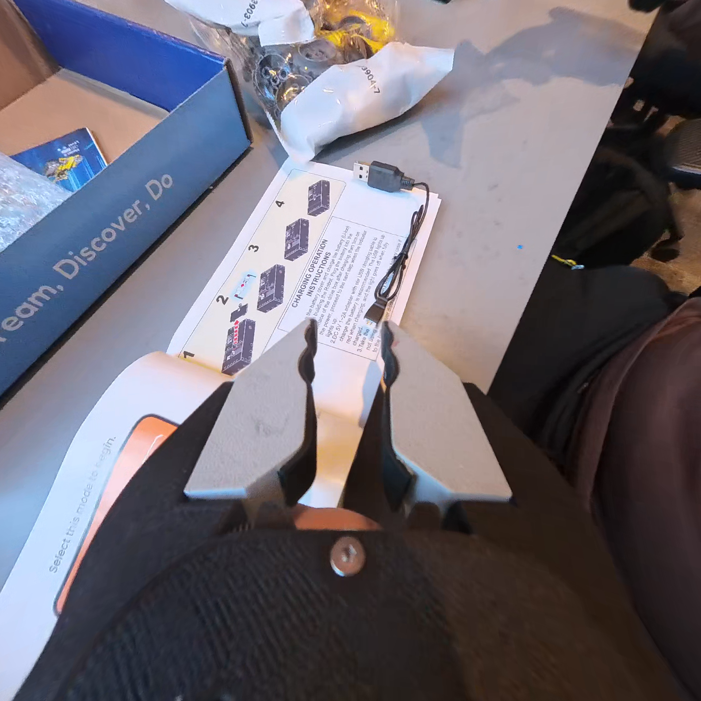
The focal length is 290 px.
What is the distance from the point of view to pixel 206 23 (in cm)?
24.6

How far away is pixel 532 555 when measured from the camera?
0.175 feet

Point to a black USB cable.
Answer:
(385, 177)

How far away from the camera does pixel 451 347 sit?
0.192 m

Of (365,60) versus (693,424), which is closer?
(693,424)

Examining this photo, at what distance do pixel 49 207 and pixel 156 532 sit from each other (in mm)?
258

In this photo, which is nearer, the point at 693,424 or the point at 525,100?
the point at 693,424

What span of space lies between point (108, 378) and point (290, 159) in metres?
0.214

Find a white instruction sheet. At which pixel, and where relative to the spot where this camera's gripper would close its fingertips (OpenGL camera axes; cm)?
[303,265], offset (-3.3, 4.6, -5.7)

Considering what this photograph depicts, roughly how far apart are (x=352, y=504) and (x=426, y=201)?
20.3 cm

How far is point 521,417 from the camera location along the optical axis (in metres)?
0.256

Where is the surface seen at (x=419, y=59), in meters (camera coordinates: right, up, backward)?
(0.056, 0.236, -0.238)

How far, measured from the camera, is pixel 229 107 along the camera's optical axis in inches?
8.56

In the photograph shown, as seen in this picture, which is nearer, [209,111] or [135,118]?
[209,111]

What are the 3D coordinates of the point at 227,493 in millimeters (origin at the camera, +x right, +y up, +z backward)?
(-26, -31, -63)

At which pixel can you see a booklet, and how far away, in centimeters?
(64, 159), 24.0 centimeters

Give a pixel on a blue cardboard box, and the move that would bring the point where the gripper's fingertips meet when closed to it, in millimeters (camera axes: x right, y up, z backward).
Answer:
(114, 212), offset (-144, 69, -28)

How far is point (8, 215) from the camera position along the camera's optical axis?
0.191 metres

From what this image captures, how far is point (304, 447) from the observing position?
7.3 cm

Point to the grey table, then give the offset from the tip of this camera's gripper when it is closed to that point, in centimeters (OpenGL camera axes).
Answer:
(493,190), offset (11.7, 11.6, -8.8)

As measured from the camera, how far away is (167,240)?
0.219 m

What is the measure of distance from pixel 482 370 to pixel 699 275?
1377 mm
